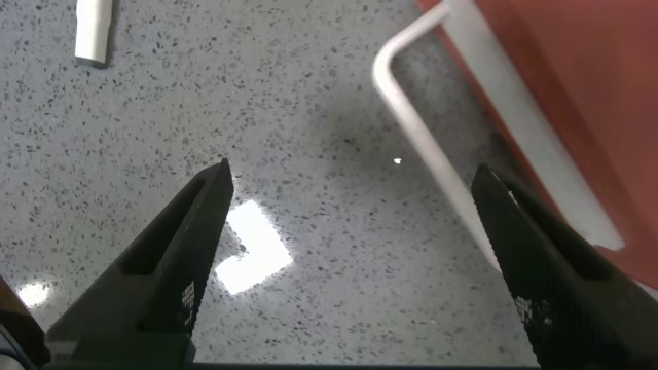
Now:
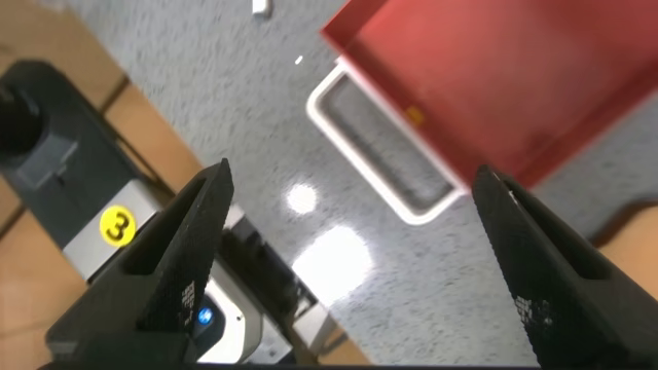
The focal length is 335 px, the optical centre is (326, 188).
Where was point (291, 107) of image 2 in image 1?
[125, 202]
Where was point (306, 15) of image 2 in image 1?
[162, 78]
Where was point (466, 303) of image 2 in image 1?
out of view
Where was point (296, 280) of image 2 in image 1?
out of view
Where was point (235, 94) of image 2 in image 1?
[44, 164]
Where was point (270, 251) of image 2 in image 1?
hidden
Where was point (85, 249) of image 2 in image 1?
out of view
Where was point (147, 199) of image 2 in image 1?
out of view
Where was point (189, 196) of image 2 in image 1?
on the gripper
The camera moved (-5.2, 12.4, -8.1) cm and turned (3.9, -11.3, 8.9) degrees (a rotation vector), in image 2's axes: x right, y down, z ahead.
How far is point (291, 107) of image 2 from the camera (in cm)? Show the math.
Same point in image 1: (125, 202)
Lens distortion: small
Corrected for the turn = (125, 202) rotated by (-3.9, 11.3, -8.9) degrees = (211, 246)
Disparity in y = 246 - 107 = 139 px
Pixels from centre = 246 - 188 = 58 px
Depth = (focal length * move down - pixels from centre * move ahead) / disparity = (335 * 12.4 - 58 * (-8.1)) / 139 = (4154 - (-469.8)) / 139 = 4623.8 / 139 = 33.3 cm
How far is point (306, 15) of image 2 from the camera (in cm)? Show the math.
Same point in image 1: (162, 78)
Lens distortion: small
Corrected for the turn = (162, 78) rotated by (-3.9, 11.3, -8.9) degrees = (228, 129)
Disparity in y = 129 - 15 = 114 px
Pixels from centre = 129 - 188 = -59 px
Depth = (focal length * move down - pixels from centre * move ahead) / disparity = (335 * 12.4 - (-59) * (-8.1)) / 114 = (4154 - 477.9) / 114 = 3676.1 / 114 = 32.2 cm
